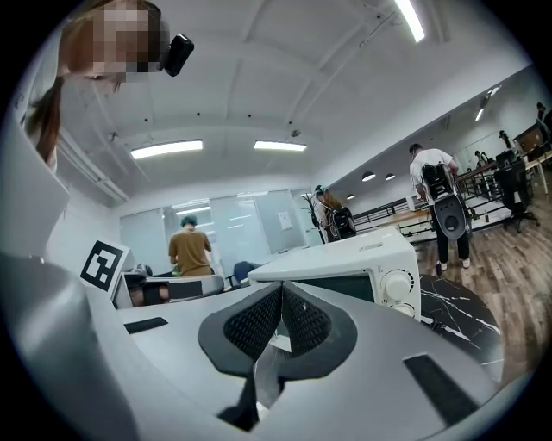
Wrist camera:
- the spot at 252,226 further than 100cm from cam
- yes
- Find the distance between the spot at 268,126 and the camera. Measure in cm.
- approximately 272.6cm
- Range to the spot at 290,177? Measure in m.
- approximately 3.998m
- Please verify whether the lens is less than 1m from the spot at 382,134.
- no
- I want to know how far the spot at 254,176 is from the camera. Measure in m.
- approximately 3.514m
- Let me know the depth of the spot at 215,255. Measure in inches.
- approximately 103.6in
